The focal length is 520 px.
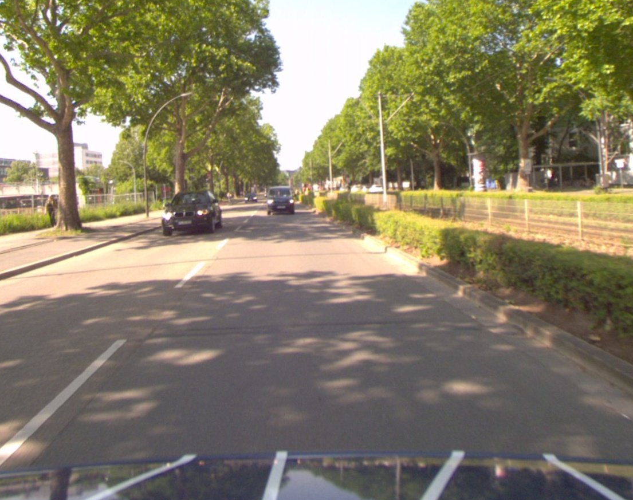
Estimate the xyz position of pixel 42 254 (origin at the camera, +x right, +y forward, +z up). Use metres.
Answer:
(-8.31, 15.23, -0.13)

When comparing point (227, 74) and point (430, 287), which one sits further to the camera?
point (227, 74)

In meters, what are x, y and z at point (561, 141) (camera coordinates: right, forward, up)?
(28.94, 63.43, 13.20)

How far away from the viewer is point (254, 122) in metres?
66.8

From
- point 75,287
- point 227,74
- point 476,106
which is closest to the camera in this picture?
point 75,287

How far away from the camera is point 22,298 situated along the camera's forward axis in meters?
9.29

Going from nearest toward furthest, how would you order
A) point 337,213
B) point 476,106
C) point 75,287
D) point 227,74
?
point 75,287 → point 337,213 → point 227,74 → point 476,106

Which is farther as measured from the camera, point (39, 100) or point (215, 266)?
point (39, 100)

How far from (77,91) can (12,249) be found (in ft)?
30.7

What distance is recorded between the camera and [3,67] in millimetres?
17925

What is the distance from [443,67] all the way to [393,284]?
3582cm

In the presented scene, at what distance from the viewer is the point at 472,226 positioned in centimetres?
1880

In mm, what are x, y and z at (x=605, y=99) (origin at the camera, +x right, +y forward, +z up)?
(18618, 34435, 9901)

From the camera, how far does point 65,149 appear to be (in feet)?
67.7

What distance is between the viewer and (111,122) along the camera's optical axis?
40.9m

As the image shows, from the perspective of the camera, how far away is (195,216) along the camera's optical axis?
767 inches

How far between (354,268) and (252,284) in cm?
247

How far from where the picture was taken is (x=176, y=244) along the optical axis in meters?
17.4

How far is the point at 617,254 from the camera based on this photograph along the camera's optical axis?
1119 cm

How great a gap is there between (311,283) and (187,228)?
438 inches

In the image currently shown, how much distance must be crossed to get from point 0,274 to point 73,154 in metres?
10.6

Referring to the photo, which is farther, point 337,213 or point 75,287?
point 337,213

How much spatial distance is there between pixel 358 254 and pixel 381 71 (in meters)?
59.2
